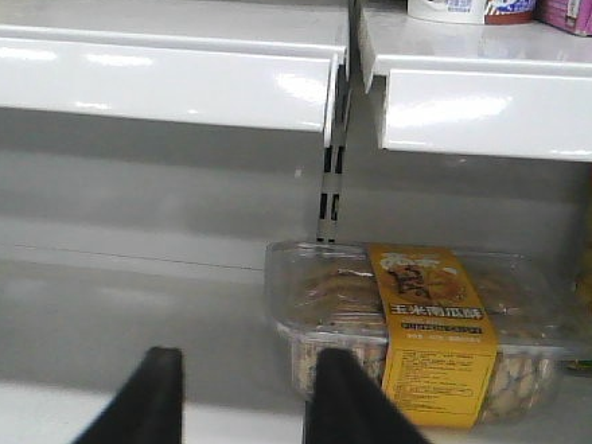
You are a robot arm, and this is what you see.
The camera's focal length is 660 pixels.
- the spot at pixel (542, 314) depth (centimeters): 50.4
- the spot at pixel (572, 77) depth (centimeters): 23.7
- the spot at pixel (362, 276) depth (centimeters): 53.8
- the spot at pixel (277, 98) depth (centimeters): 26.5
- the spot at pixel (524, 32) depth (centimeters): 32.7
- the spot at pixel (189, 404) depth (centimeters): 51.7
